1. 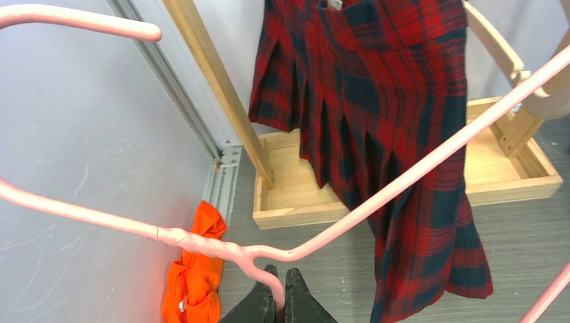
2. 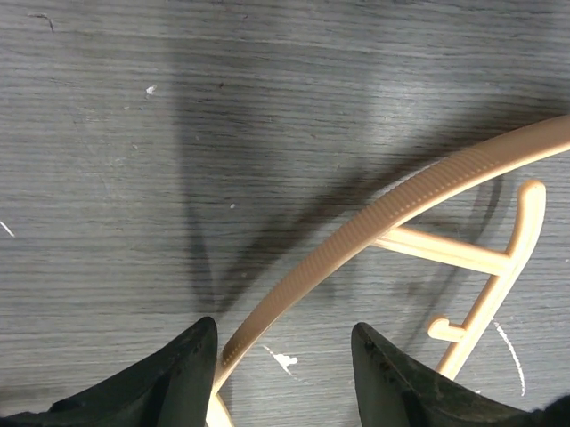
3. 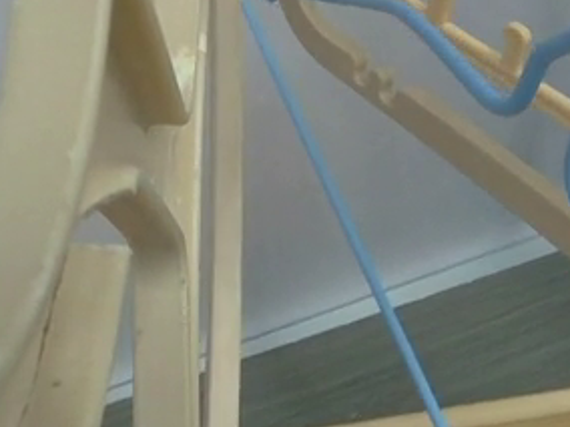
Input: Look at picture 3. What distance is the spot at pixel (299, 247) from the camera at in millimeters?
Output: 594 millimeters
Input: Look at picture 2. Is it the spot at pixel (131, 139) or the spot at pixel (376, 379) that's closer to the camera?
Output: The spot at pixel (376, 379)
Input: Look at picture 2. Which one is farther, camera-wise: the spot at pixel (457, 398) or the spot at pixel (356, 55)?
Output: The spot at pixel (356, 55)
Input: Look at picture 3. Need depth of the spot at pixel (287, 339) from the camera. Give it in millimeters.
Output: 588 millimeters
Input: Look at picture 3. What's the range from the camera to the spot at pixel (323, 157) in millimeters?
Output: 585 millimeters
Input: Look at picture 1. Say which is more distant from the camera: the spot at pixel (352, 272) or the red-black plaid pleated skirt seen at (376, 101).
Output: The spot at pixel (352, 272)
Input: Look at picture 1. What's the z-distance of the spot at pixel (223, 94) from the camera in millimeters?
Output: 380 millimeters
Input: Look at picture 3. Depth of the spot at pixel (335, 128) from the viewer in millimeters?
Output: 581 millimeters
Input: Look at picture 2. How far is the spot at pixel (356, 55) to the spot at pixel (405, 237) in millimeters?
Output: 61 millimeters
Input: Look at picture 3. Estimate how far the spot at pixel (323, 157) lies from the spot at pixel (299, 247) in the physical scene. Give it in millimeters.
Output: 63 millimeters
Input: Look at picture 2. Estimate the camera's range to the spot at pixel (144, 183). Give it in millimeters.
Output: 135 millimeters
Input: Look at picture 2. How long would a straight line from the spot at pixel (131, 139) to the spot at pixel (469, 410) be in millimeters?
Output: 117 millimeters
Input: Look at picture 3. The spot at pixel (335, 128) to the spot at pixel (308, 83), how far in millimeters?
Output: 36 millimeters
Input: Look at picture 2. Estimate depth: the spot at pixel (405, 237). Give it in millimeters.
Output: 128 millimeters
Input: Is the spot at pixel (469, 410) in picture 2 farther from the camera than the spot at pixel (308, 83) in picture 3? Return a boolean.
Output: False
